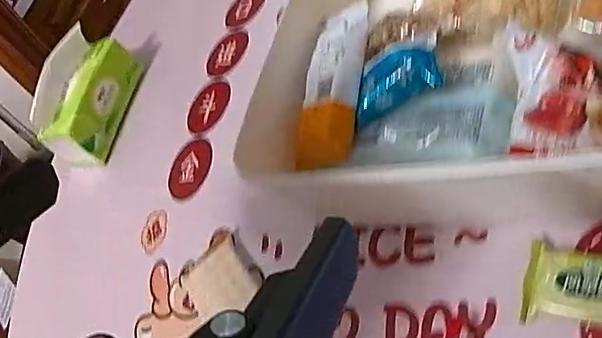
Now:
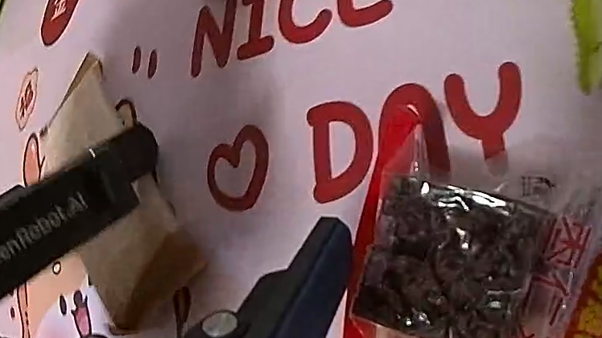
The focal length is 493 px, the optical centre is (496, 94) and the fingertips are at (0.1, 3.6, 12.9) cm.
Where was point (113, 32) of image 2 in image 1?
[241, 215]
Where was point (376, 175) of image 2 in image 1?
out of view
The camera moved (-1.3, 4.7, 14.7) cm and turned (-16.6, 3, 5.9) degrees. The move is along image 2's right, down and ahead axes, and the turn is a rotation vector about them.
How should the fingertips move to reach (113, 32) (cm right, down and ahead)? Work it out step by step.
Match in image 1: (241, 215)
Lens distortion: too large to triangulate
Estimated depth ~ 19.3 cm
Right of the camera ~ -19.5 cm
Down from the camera ~ -3.2 cm
Offset = (right, down, depth) - fingertips = (-19.5, -3.2, 19.3) - (0.1, 3.6, 12.9) = (-19.6, -6.8, 6.4) cm
Between the fingers? no
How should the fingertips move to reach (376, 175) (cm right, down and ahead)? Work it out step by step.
Match in image 1: out of view, so can't triangulate
Estimated depth ~ 13.5 cm
Right of the camera = (x - centre x) * depth / focal length = (376 - 496) * 13.5 / 493 = -3.3 cm
Down from the camera = (y - centre y) * depth / focal length = (175 - 94) * 13.5 / 493 = 2.2 cm
Offset = (right, down, depth) - fingertips = (-3.3, 2.2, 13.5) - (0.1, 3.6, 12.9) = (-3.4, -1.4, 0.6) cm
Between the fingers? maybe
